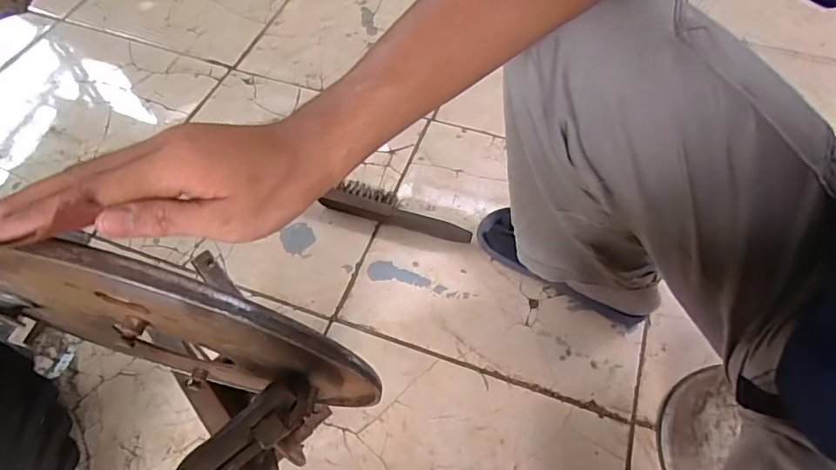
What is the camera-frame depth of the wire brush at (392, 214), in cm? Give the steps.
Edge pixels: (326, 192), (472, 235)
Actual size across the line of sight ≈ 23.5 cm
Apparent size = √((472 − 326)² + (235 − 192)²) = 152 px
Focal length ≈ 500 px
Distance from the camera = focal length × actual size / apparent size = 500 × 23.5 / 152 = 77.3 cm
